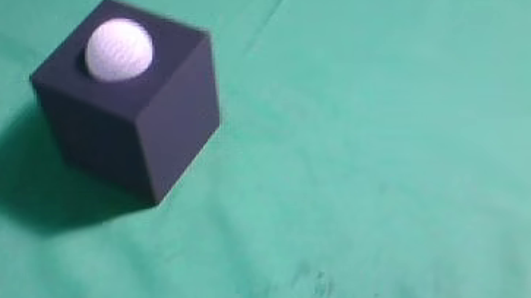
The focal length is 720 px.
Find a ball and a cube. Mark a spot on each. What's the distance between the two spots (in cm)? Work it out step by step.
Ball: at (120, 51), depth ≈ 41.6 cm
Cube: at (132, 92), depth ≈ 41.6 cm
Gap in the image plane ≈ 2.4 cm
Depth gap = 41.6 − 41.6 = 0.0 cm
Straight-line distance = √(gap in the image plane² + depth gap²) = √(2.4² + 0.0²) = 2.4 cm
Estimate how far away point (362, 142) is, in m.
0.485
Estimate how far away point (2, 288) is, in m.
0.456
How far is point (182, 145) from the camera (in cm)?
46.9
